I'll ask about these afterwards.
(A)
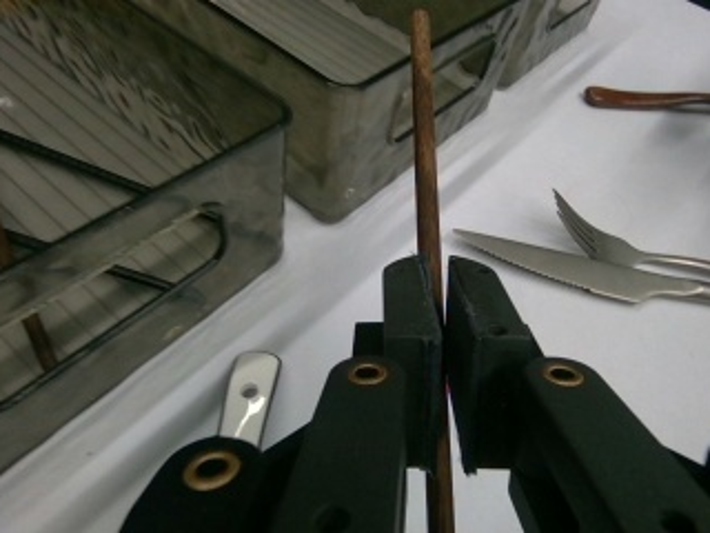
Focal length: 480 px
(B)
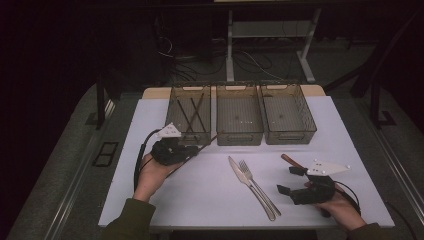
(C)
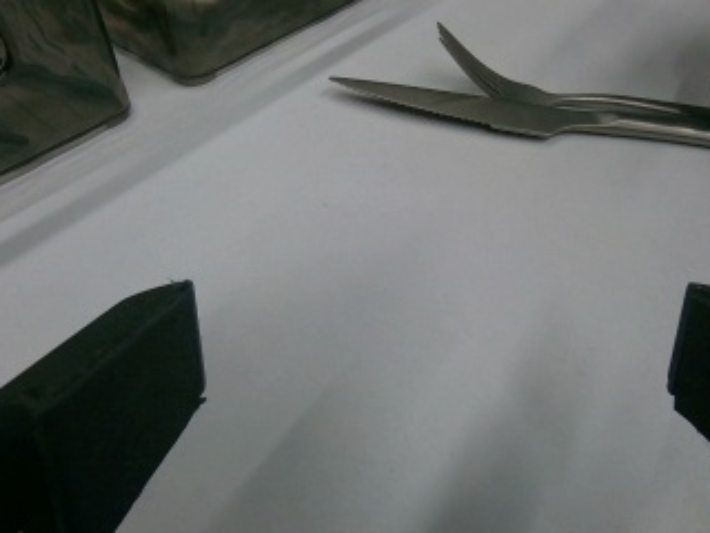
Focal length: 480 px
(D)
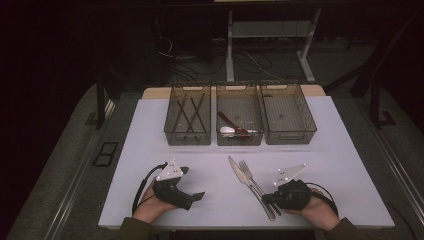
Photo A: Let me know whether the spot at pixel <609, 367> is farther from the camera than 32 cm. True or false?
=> false
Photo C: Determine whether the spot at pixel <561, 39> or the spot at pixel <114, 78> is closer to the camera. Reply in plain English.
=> Between the spot at pixel <114, 78> and the spot at pixel <561, 39>, the nearer to the camera turns out to be the spot at pixel <114, 78>.
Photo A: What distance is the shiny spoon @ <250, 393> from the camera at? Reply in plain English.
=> The estimated depth of the shiny spoon @ <250, 393> from the camera is 17.6 cm.
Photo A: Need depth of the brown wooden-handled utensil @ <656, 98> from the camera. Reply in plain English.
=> The z-distance from the camera to the brown wooden-handled utensil @ <656, 98> is 31.9 cm.
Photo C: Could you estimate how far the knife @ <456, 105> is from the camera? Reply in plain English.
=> From the lens, the knife @ <456, 105> is about 20.5 cm away.
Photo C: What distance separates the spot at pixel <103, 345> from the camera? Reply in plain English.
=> Measured from the camera, the spot at pixel <103, 345> is 6.9 cm away.
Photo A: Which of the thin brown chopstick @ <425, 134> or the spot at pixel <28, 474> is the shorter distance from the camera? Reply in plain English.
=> Comparing the thin brown chopstick @ <425, 134> with the spot at pixel <28, 474>, the nearer to the camera is the thin brown chopstick @ <425, 134>.
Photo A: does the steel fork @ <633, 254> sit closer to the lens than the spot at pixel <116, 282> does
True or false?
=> false
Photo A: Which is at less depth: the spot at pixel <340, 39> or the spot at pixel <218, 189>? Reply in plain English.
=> Between the spot at pixel <218, 189> and the spot at pixel <340, 39>, the nearer to the camera turns out to be the spot at pixel <218, 189>.
